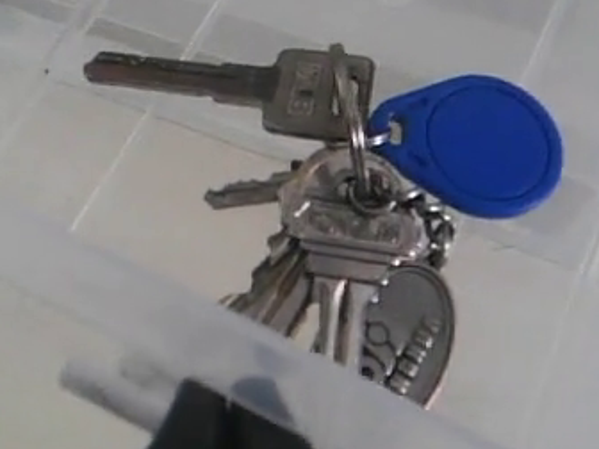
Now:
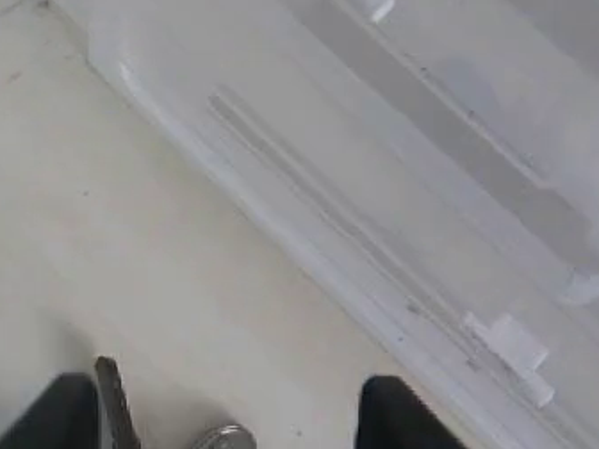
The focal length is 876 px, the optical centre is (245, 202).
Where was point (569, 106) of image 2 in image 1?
out of view
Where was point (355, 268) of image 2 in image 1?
[71, 75]
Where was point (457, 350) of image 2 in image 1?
[177, 108]
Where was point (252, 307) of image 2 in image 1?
out of view
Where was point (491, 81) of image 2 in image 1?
out of view
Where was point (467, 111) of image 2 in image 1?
out of view
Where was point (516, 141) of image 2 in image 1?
out of view
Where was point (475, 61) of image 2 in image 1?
out of view
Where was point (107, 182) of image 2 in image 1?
out of view
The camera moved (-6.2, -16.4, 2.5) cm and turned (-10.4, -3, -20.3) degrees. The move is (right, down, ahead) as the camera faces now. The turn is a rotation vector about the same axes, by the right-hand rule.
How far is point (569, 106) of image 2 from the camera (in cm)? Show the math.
Match in image 1: out of view, so can't triangulate
Estimated depth ≈ 17.7 cm
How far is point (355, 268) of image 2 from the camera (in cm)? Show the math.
Match in image 1: (71, 75)
Lens distortion: small
Without the rotation = (71, 75) rotated by (10.4, 3, 20.3) degrees = (196, -136)
Disparity in y = -136 − 268 = -404 px
Pixels from centre = -136 − 202 = -338 px
Depth = (focal length × move down − pixels from centre × move ahead) / disparity = (876 × (-16.4) − (-338) × 2.5) / (-404) = (-14366.4 − (-845)) / (-404) = -13521.4 / (-404) = 33.5 cm
